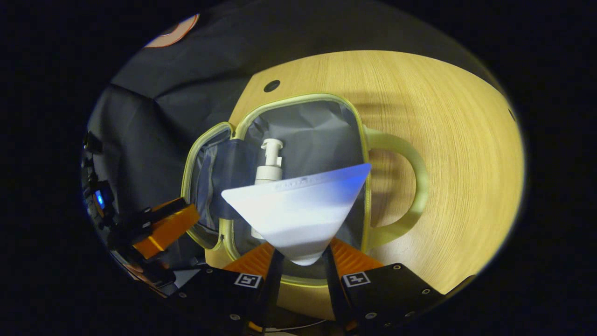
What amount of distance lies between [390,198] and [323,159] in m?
0.13

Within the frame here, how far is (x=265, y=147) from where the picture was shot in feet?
0.90

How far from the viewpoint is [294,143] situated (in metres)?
0.28

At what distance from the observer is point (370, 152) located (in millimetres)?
223

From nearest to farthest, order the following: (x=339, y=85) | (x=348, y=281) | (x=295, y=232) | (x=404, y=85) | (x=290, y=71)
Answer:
(x=348, y=281), (x=295, y=232), (x=404, y=85), (x=339, y=85), (x=290, y=71)

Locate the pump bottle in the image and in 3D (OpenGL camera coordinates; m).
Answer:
[269, 163], at (-0.049, 0.017, -0.253)

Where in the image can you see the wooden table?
(457, 140)

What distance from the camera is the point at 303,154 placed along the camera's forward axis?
0.859 ft

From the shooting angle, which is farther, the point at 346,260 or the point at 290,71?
the point at 290,71

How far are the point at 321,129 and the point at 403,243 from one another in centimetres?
25.6

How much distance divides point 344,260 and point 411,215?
0.11 m

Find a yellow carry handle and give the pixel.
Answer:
[421,186]

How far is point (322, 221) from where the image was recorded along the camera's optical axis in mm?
86

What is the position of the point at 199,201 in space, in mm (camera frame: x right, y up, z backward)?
(-282, -95, -351)

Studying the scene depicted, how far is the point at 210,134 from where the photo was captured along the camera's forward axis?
1.058 feet

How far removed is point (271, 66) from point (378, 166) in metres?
0.49

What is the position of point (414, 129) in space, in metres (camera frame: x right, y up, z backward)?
(0.197, 0.083, -0.189)

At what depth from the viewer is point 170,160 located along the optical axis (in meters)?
0.53

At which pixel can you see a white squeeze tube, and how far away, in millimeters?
[298,210], 78 millimeters

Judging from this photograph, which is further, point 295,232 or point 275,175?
point 275,175

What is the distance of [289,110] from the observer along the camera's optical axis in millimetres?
242
